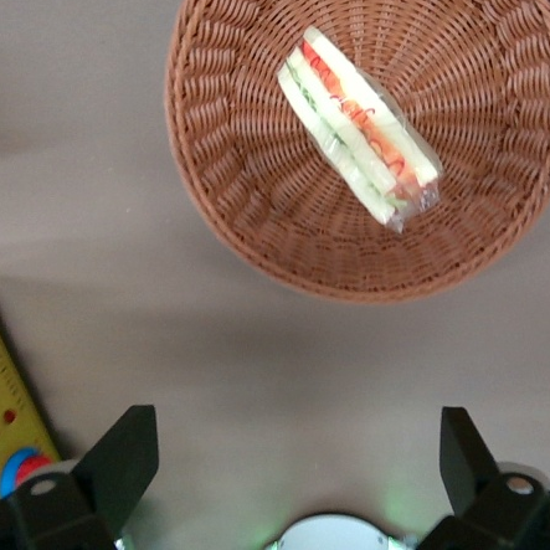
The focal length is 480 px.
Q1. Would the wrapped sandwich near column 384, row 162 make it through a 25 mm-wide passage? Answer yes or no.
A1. no

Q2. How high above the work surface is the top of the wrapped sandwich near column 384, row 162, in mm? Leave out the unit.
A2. 129

